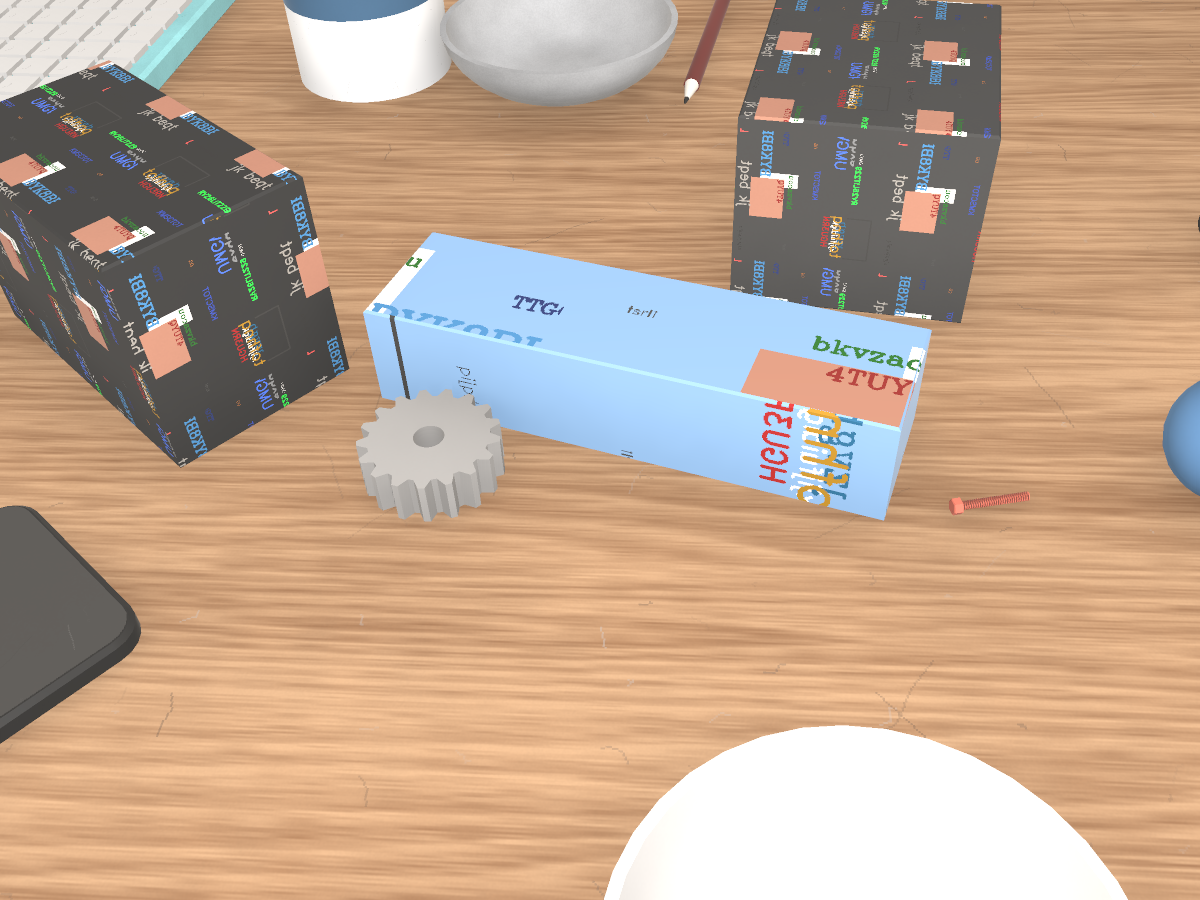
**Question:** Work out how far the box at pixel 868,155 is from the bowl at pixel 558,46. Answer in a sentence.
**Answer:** The distance from the box at pixel 868,155 to the bowl at pixel 558,46 is 10.0 in.

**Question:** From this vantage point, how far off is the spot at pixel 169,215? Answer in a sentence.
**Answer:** The range from the camera to the spot at pixel 169,215 is 13.7 in.

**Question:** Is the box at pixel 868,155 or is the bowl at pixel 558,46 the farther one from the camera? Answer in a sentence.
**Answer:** Of the box at pixel 868,155 and the bowl at pixel 558,46, the one sitting further away is the bowl.

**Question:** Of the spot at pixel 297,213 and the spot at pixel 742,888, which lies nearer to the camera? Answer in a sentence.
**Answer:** In the depth comparison of the spot at pixel 297,213 and the spot at pixel 742,888, the closer one is the spot at pixel 742,888.

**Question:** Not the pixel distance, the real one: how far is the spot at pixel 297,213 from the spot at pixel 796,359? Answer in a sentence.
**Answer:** The actual distance between the spot at pixel 297,213 and the spot at pixel 796,359 is close to 6.4 in.

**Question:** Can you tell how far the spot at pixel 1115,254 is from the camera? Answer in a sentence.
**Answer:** The camera is separated from the spot at pixel 1115,254 by 17.7 in.

